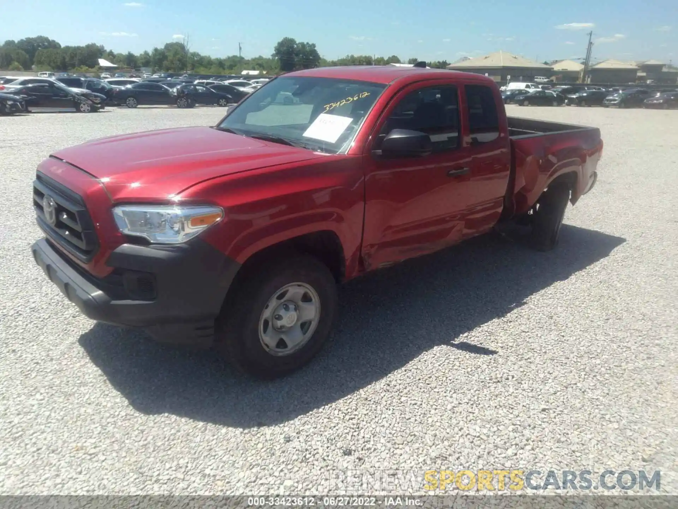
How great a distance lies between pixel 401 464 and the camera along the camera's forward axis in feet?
9.00

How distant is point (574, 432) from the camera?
305 cm

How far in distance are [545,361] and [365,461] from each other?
5.75ft

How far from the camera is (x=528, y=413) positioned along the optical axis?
3203 millimetres

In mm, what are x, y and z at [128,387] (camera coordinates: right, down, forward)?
(-1343, 846, 3266)

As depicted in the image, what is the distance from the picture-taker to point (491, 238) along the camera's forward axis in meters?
6.65

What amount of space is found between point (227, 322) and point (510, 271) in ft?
11.6

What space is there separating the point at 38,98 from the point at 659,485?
23.5 meters

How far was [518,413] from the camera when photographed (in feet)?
10.5

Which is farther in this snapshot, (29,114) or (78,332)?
(29,114)

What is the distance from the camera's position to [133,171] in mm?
3016

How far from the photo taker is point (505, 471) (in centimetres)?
274

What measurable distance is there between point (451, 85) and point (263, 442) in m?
3.23

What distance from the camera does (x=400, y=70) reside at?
14.3 feet

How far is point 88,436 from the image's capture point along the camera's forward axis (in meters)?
2.83

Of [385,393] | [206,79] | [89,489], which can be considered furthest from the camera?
[206,79]

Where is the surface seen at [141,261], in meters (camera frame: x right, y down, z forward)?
(-1.05, 0.04, 2.72)

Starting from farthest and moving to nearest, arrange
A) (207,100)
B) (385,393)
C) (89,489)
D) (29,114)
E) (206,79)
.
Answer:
(206,79) > (207,100) > (29,114) > (385,393) > (89,489)

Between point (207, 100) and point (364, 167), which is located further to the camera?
point (207, 100)

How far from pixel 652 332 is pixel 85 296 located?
429 cm

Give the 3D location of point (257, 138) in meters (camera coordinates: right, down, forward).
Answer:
(-0.63, -0.89, 3.94)

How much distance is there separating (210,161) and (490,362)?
2.41m
